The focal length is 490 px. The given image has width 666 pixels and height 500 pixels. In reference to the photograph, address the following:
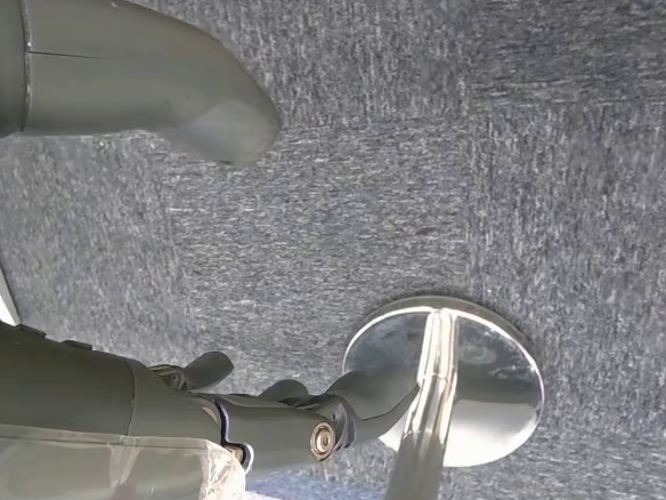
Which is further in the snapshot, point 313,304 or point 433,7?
point 313,304

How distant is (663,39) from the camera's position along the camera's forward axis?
0.568 metres

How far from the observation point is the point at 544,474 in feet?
2.796

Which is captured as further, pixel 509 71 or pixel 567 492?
pixel 567 492

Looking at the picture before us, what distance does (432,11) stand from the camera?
609mm

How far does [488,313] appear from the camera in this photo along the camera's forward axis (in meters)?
0.745

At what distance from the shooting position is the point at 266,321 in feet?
2.885

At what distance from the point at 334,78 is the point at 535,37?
0.242m

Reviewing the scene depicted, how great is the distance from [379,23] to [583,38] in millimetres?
231

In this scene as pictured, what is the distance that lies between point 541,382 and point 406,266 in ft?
0.855

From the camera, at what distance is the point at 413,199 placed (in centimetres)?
71.3

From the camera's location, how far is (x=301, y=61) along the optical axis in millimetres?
673

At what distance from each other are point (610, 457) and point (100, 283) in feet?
3.138

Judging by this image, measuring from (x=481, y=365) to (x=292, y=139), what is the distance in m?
0.442

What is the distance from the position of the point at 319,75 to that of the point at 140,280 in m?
0.525

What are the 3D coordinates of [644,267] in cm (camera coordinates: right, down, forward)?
(39.8, 2.4, 67.1)

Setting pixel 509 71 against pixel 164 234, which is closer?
pixel 509 71

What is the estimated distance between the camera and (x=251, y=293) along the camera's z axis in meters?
0.863

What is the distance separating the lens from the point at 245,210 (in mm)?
794

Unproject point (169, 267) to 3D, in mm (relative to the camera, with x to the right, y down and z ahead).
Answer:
(-306, 33, 890)

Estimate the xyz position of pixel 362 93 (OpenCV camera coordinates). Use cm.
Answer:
(3.7, -20.9, 67.0)
